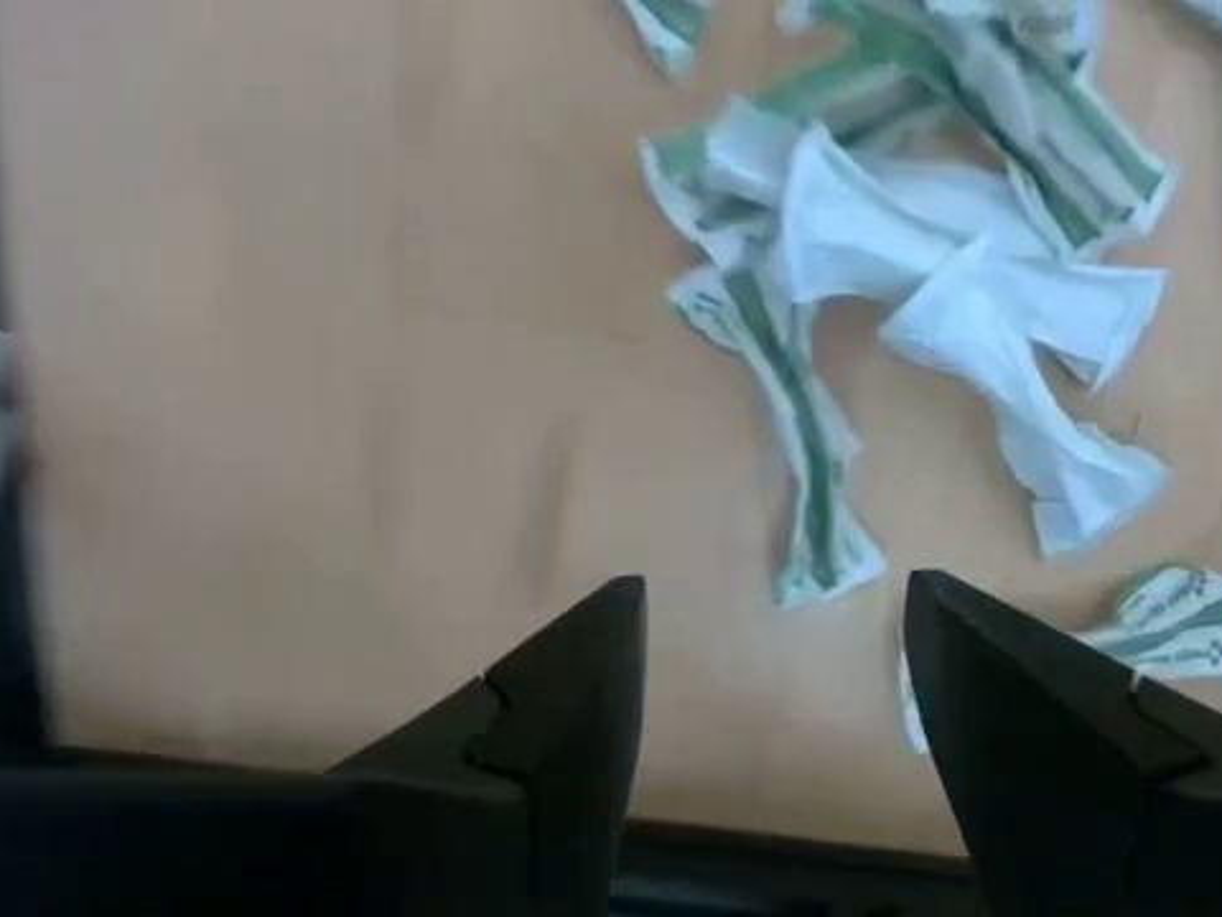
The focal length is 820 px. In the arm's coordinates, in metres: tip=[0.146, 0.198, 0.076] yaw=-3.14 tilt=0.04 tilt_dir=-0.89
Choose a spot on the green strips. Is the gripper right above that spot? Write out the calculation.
Green strips: at (813, 475)
Going straight down, the gripper lands at: (752, 433)
Error right in the picture: about 0.014 m
Error up in the picture: about -0.010 m
Picture right, in the arm's axes = (cos(yaw), sin(yaw)) = (cos(-3.14), sin(-3.14)) = (-1.000, -0.002)
Picture up, in the arm's axes = (-sin(yaw), cos(yaw)) = (0.002, -1.000)
Move = error right * picture right + error up * picture up = 0.014 * (-1.000, -0.002) + (-0.010) * (0.002, -1.000) = (-0.014, 0.010) m
Goal = tip + move = (0.146, 0.198) + (-0.014, 0.010) = (0.132, 0.208) m
Distance to move = sqrt((-0.014)^2 + 0.010^2) = 0.017 m
Lined up (within 0.02 m)? 0.017 < 0.02, so yes
